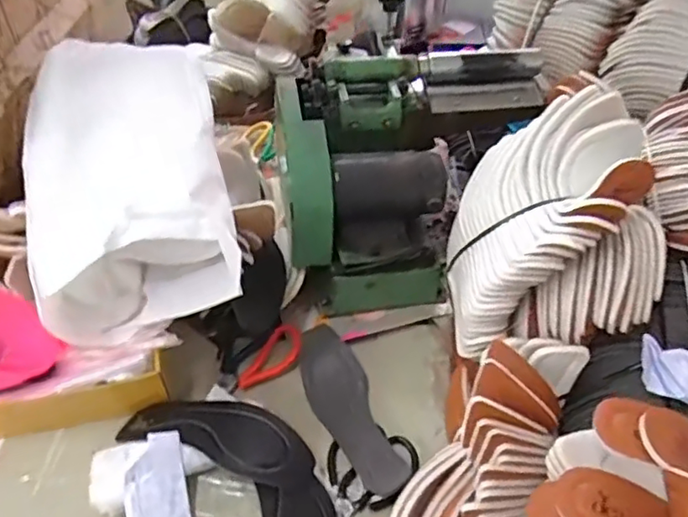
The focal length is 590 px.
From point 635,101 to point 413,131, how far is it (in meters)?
0.32

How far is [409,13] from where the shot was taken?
203.7cm

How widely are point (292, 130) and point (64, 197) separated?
0.28m

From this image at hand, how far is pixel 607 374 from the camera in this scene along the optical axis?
1.977ft

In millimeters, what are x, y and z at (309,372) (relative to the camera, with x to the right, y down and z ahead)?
(-44, 145, 759)

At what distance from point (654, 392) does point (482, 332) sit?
177 millimetres

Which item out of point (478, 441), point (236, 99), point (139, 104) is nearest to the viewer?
point (478, 441)

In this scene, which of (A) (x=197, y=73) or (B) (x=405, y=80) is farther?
(B) (x=405, y=80)

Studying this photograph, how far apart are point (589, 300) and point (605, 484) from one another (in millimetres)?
195

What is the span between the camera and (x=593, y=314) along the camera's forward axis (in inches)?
23.53

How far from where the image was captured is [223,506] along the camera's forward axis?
0.67 m

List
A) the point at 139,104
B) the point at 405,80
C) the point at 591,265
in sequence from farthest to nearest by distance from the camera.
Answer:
the point at 405,80 > the point at 139,104 > the point at 591,265

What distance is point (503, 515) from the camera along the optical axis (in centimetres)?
53.2

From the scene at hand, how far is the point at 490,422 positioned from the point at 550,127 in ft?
1.15

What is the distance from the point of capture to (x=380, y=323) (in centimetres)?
82.1

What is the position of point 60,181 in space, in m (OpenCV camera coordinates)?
(-0.293, -0.079, 0.614)

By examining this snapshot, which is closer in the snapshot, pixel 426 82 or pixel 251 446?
pixel 251 446

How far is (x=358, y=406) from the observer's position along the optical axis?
73.8cm

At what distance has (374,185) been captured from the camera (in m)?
0.75

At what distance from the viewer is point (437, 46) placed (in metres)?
2.04

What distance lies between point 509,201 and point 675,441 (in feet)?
1.08

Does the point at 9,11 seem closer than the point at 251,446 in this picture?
No

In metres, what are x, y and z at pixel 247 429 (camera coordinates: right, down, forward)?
(-0.108, 0.192, 0.669)
